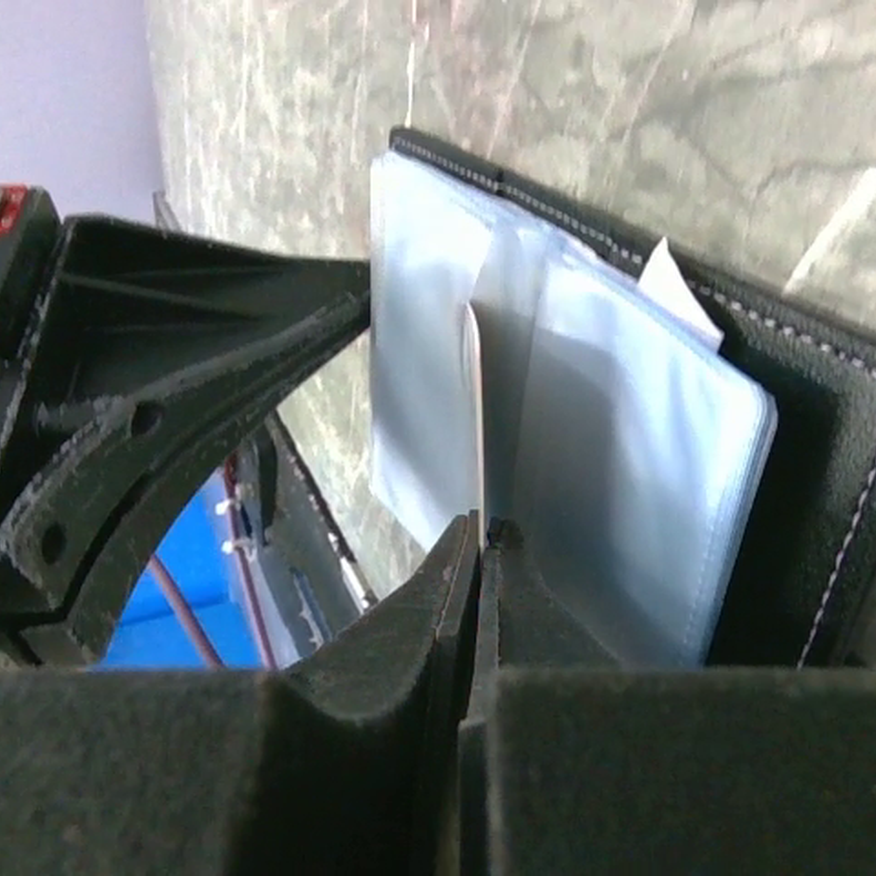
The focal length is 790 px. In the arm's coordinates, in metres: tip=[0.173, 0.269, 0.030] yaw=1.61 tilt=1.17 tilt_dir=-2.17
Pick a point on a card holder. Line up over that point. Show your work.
Card holder: pixel (853, 393)
Spot straight below the gripper: (578, 514)
Offset right in the picture: about 0.063 m
Offset up in the picture: about 0.039 m
Picture right, in the arm's axes = (cos(yaw), sin(yaw)) = (cos(1.61), sin(1.61)) = (-0.039, 0.999)
Picture up, in the arm's axes = (-sin(yaw), cos(yaw)) = (-0.999, -0.039)
Move = offset right * picture right + offset up * picture up = 0.063 * (-0.039, 0.999) + 0.039 * (-0.999, -0.039) = (-0.041, 0.061) m
New position = tip + move = (0.173, 0.269) + (-0.041, 0.061) = (0.132, 0.330) m
Length of the move = sqrt((-0.041)^2 + 0.061^2) = 0.073 m
Lined up to begin with (within 0.02 m)? 0.073 >= 0.02, so no
